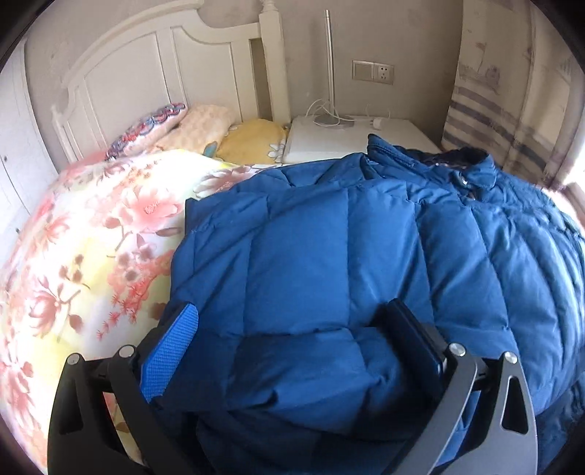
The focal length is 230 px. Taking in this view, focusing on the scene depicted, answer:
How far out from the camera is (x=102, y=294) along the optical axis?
0.148 m

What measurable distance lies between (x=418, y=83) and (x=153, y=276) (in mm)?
1057

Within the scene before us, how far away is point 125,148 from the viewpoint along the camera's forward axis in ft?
1.710

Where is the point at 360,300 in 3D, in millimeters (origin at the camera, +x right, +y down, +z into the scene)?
(32, 28, 98)

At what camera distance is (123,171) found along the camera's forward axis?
0.754 feet

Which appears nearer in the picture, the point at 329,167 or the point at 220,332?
the point at 220,332

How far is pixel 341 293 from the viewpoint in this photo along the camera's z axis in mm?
99

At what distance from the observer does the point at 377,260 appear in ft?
0.349

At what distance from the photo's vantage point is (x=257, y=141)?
68.0 cm

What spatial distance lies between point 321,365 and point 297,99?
0.928 meters

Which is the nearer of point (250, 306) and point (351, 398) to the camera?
point (351, 398)

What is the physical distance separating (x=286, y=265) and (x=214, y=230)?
0.178 ft

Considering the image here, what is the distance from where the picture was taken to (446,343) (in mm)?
66

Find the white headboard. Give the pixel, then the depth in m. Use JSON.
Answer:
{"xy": [146, 73], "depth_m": 0.629}

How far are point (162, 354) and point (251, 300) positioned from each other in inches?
1.84

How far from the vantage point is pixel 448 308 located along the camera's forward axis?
0.291 ft

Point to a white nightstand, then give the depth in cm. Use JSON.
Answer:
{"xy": [328, 143], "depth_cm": 63.0}

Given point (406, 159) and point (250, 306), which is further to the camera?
point (406, 159)

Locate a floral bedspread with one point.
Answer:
(91, 255)

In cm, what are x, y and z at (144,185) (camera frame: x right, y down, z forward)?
(-17.8, -6.7, 22.6)
